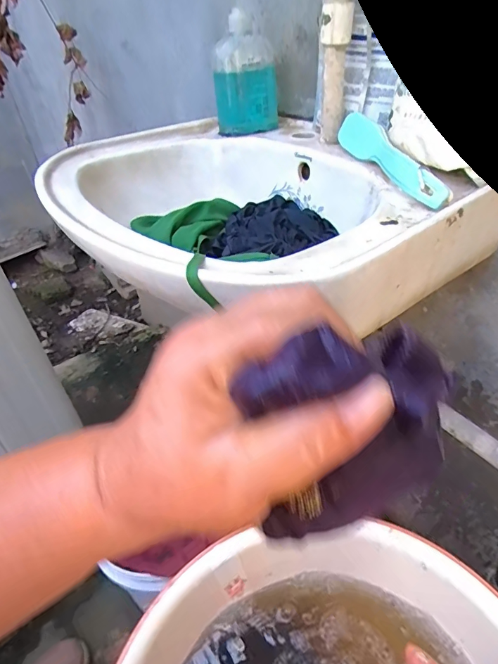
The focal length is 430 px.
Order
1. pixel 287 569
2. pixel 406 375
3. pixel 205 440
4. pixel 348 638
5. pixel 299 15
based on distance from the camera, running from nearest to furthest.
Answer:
pixel 205 440 < pixel 406 375 < pixel 348 638 < pixel 287 569 < pixel 299 15

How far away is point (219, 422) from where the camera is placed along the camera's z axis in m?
0.14

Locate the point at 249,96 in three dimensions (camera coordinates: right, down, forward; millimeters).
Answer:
(0, -322, 581)

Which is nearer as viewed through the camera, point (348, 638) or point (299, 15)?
point (348, 638)

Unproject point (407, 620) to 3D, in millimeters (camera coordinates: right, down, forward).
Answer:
(162, 295, 435)

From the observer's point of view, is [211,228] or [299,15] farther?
[299,15]

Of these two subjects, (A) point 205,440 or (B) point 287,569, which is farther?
(B) point 287,569

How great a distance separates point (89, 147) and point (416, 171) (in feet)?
1.40

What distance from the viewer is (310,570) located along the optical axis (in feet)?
1.57

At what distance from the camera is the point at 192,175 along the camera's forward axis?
601 millimetres

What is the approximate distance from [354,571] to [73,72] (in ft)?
3.81

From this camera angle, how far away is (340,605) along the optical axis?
0.45 meters

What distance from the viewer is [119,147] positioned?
59.1cm

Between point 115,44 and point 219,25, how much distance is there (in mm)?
404

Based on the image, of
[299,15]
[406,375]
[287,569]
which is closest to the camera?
[406,375]

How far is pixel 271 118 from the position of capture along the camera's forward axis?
2.020ft

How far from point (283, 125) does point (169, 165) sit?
176mm

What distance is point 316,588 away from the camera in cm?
46.5

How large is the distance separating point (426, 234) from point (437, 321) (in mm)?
295

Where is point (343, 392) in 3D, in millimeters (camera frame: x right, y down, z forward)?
(28, 18, 126)

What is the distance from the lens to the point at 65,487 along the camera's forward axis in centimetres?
17.0

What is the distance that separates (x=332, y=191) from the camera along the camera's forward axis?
1.636 feet

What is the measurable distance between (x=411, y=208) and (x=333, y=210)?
5.67 inches
